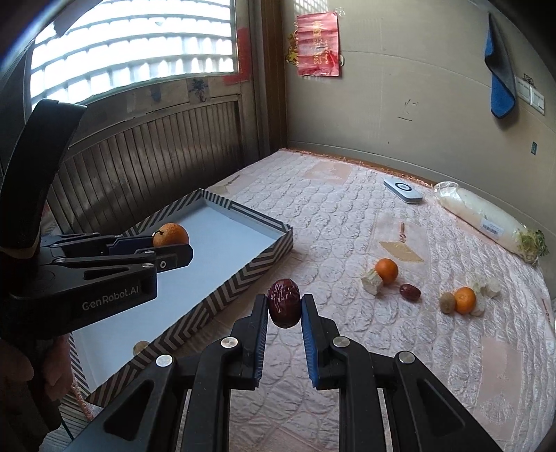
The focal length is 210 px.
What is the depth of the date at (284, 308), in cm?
12.0
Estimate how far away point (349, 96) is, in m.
0.600
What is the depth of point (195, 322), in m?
0.197
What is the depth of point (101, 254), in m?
0.131
